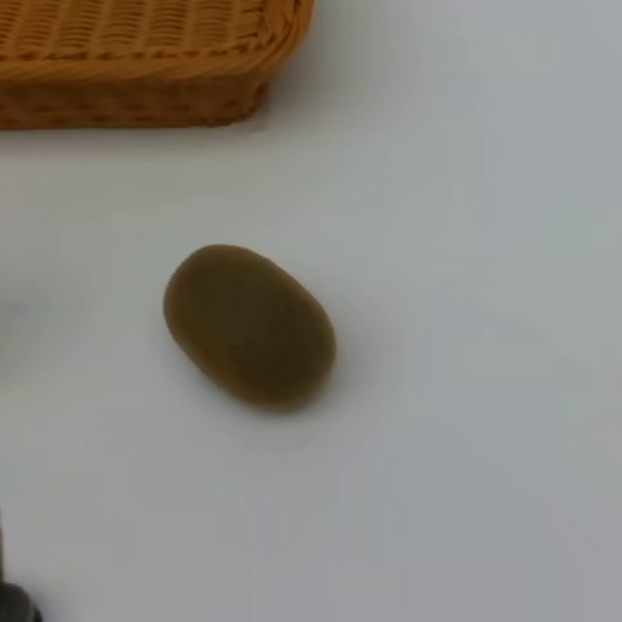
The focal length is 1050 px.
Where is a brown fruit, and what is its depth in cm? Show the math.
Position in the image: (249, 325)
Edge pixels: (180, 264), (321, 390)
Size in the image = sqrt((321 - 180)**2 + (390 - 264)**2) = 189 px
True size ~ 8.2 cm
Depth = focal length * true size / size in the image = 1050 * 8.2 / 189 = 45.6 cm
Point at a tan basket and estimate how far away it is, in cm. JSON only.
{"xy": [30, 106], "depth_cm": 54.6}
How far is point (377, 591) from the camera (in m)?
0.39
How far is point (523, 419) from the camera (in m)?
0.43
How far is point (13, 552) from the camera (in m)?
0.41
